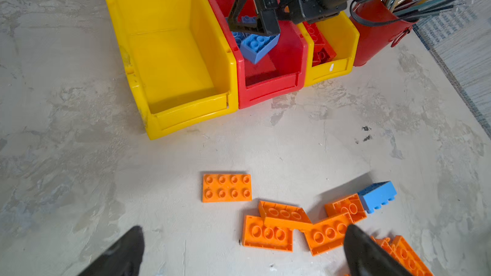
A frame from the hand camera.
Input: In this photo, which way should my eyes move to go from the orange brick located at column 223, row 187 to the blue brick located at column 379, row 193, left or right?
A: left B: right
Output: B: right
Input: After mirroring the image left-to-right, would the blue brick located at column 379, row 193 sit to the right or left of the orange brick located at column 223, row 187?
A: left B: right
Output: A: left
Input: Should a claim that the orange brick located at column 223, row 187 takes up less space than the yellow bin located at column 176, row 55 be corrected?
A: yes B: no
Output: B: no
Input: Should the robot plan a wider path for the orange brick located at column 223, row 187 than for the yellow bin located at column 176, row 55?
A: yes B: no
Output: B: no
